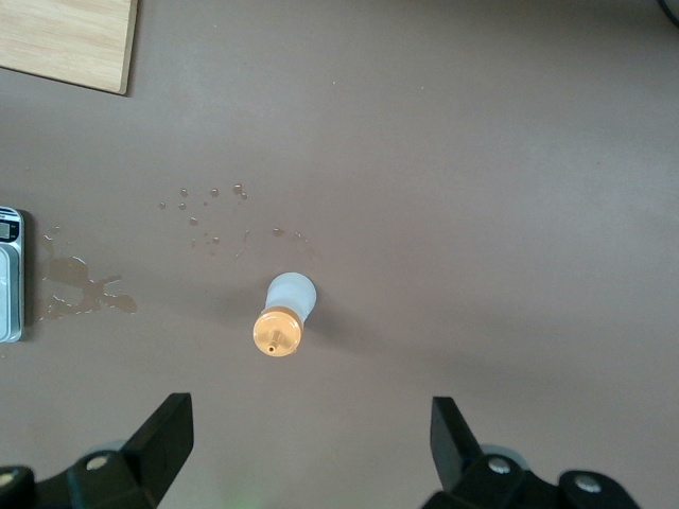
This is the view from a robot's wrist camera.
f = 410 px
<question>please estimate depth for the surface at (354, 171)</question>
<answer>57cm</answer>
<question>closer to camera: the surface at (286, 390) or the surface at (516, 35)?</question>
<answer>the surface at (516, 35)</answer>
<question>Please determine how far apart the surface at (527, 385) and the surface at (516, 35) are.</question>
<answer>50cm</answer>
<question>Please compute the straight-line distance between the surface at (68, 280) and the surface at (215, 214).</question>
<answer>25cm</answer>
<question>Depth of the surface at (215, 214) from the viewer?</question>
<answer>59cm</answer>
<question>Estimate depth: the surface at (87, 375).</question>
<answer>64cm</answer>
<question>Find the real distance, not the image one, between the surface at (286, 390) and the surface at (87, 375).</question>
<answer>32cm</answer>
<question>the depth at the surface at (527, 385)?</question>
<answer>62cm</answer>
